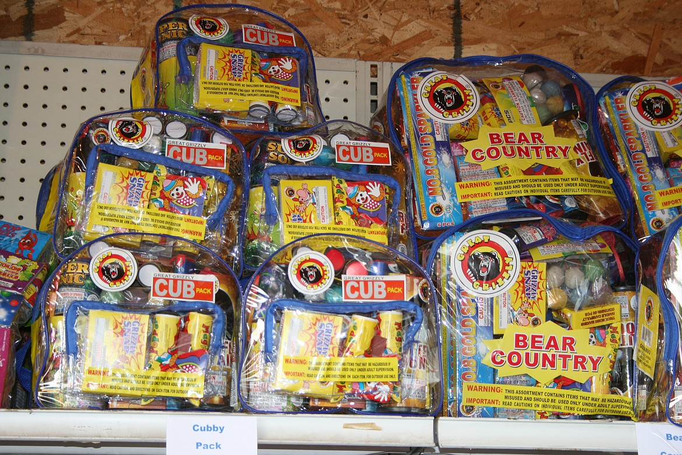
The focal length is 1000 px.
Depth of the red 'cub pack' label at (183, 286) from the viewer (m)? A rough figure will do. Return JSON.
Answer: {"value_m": 1.6}
